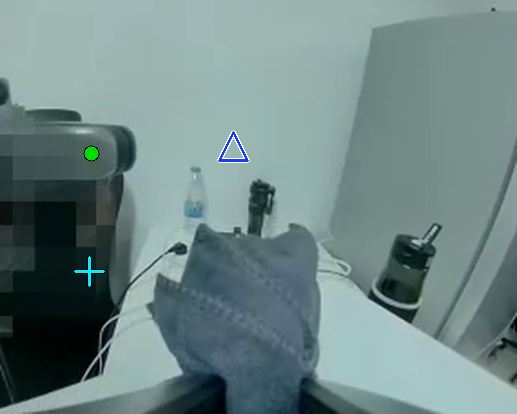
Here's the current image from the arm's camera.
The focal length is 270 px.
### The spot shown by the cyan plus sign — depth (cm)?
About 78.5 centimeters from the camera.

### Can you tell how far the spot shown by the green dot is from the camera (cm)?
I'd estimate 11.5 centimeters.

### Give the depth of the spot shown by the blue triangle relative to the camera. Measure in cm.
89.5 centimeters.

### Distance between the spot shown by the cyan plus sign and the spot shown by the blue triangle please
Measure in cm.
roughly 61.4 centimeters

